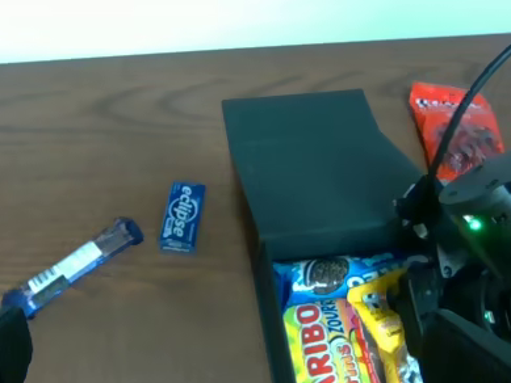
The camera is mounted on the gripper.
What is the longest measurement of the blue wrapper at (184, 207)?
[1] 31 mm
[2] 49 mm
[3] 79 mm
[3]
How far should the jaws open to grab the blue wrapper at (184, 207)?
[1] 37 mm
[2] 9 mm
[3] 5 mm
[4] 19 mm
[1]
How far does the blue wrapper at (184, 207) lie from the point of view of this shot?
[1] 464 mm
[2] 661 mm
[1]
